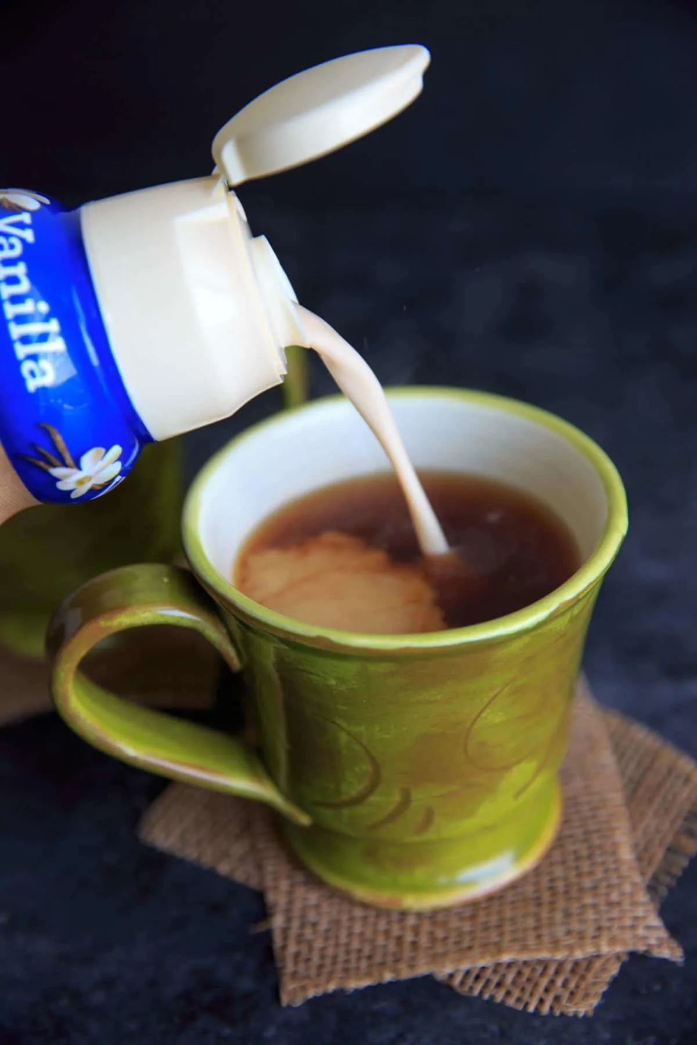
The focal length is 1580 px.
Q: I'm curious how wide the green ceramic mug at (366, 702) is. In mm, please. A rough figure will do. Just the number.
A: 113
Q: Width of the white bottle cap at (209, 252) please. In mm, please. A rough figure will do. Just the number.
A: 43
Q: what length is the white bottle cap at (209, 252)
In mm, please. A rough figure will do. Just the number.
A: 81
